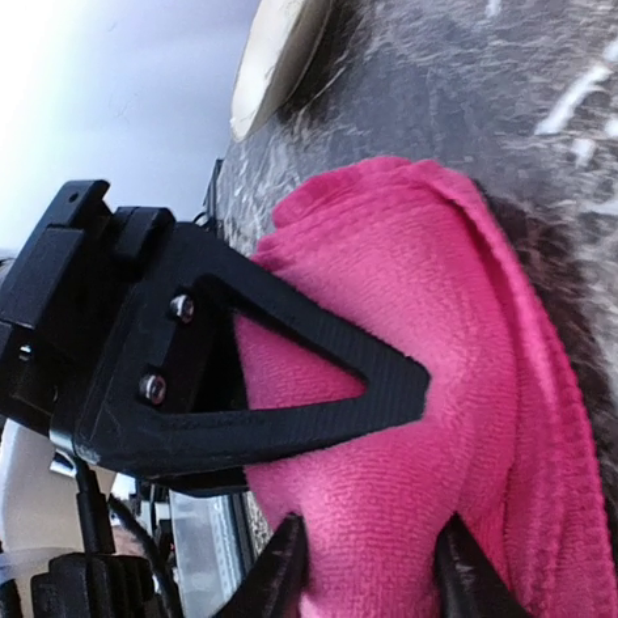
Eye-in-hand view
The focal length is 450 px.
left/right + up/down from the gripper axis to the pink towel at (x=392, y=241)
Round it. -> The sideways and vertical offset from the gripper's axis to the pink towel at (x=392, y=241) is 1 cm to the right and 5 cm up.
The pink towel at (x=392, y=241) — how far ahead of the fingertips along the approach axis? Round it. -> The gripper's remaining advance to be level with the pink towel at (x=392, y=241) is 4 cm.
